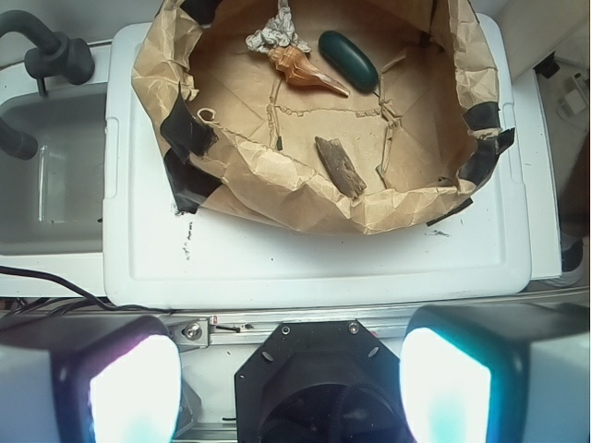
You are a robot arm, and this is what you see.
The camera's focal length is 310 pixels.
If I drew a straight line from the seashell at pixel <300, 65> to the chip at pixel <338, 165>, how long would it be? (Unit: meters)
0.101 meters
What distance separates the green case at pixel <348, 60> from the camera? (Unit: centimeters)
28.7 centimeters
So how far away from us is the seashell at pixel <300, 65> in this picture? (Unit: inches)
11.2 inches
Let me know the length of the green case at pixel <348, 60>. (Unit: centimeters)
7.7 centimeters
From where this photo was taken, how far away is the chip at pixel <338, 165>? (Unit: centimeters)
28.6 centimeters
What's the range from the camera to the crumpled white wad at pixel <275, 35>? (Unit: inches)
11.0 inches
